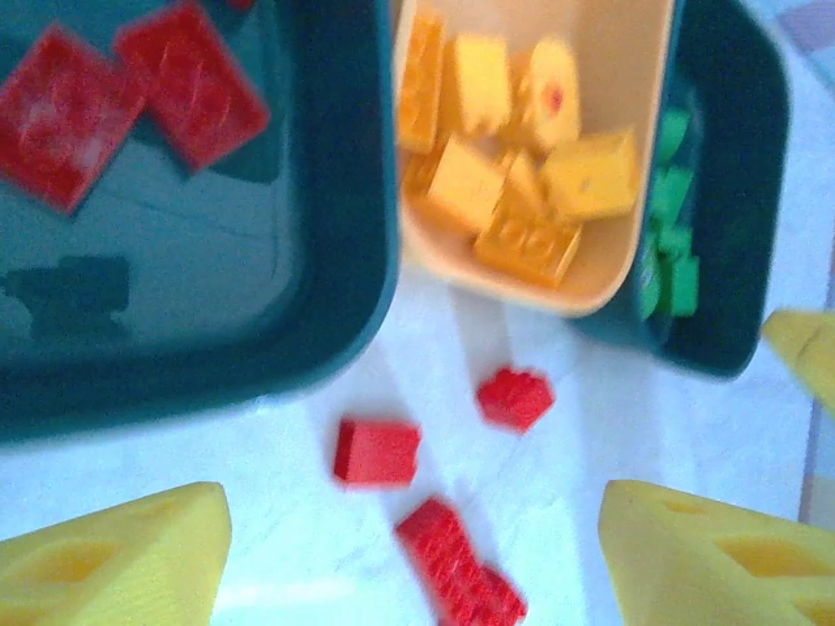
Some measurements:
(1) Which way across the photo must the red lego seen at (206, 107) be dragged so that it reaches the small red studded plastic brick seen at (375, 450)? Answer right or left.
Solution: Right
(2) Which direction in the image, down or up, should the red lego seen at (206, 107) be moved toward the small red studded plastic brick seen at (375, 450)?
Solution: Down
(3) Would the gripper's fingertips stop short of the small red studded plastic brick seen at (375, 450) on a forward move of 56 mm?
Solution: Yes
